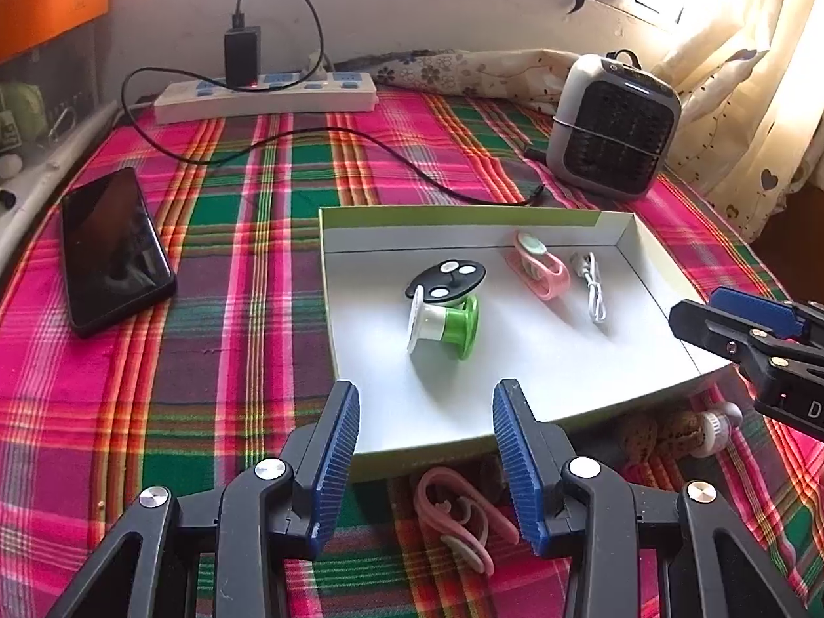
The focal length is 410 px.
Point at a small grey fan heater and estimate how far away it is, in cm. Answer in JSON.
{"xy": [615, 119], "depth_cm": 31.9}
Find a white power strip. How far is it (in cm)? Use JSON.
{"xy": [335, 92], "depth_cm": 39.7}
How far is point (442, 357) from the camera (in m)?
0.210
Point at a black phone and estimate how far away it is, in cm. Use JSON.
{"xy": [117, 269], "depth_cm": 19.9}
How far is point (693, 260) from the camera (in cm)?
33.7
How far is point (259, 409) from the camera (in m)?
0.174
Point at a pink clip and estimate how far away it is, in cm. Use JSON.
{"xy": [539, 269], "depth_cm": 24.5}
